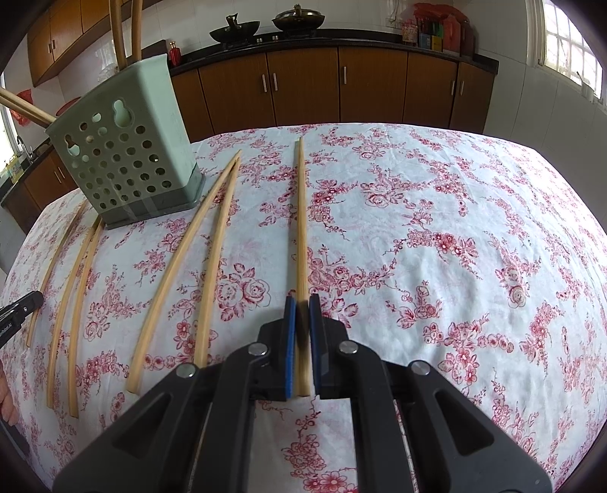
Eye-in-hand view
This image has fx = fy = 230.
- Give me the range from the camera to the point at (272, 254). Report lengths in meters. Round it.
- It's 0.16 m away.
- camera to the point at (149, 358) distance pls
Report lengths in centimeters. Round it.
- About 11 cm from the camera.
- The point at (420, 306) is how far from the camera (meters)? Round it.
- It's 0.13 m away.
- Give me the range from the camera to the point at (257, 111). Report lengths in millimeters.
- Approximately 1158 mm.
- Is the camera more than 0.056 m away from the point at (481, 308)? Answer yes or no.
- Yes
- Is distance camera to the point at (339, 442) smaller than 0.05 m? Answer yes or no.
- No
